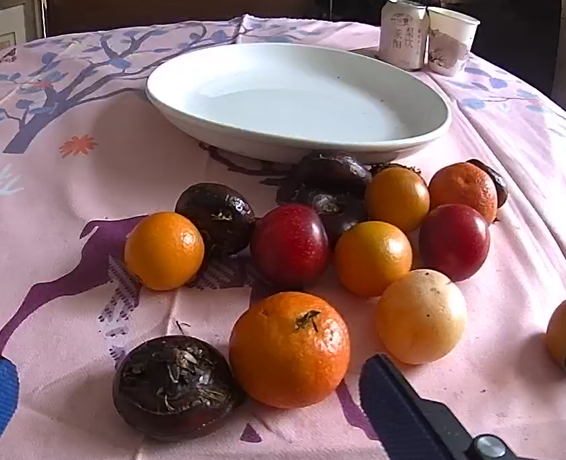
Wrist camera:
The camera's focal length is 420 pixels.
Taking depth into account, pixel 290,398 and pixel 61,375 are 0.10 m apart.
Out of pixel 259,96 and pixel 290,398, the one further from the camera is pixel 259,96.
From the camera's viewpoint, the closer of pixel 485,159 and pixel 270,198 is pixel 270,198.
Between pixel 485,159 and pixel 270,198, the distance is 0.21 m.
